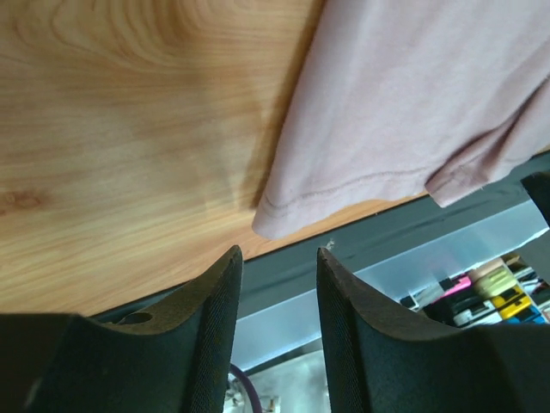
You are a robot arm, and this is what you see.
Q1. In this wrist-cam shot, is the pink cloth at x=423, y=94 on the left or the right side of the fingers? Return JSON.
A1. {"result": "right"}

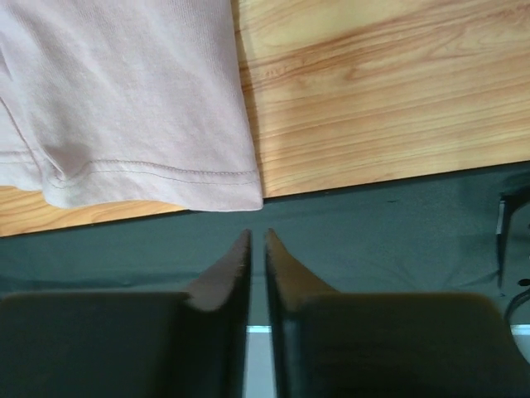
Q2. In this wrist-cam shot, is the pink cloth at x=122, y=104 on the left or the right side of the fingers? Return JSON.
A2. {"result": "left"}

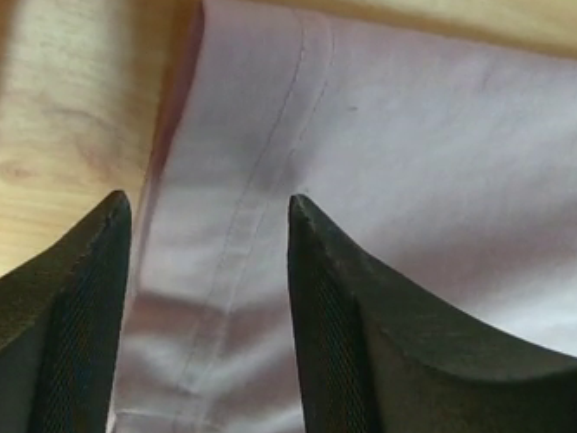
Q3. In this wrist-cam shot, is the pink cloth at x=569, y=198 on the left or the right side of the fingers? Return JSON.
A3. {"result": "right"}

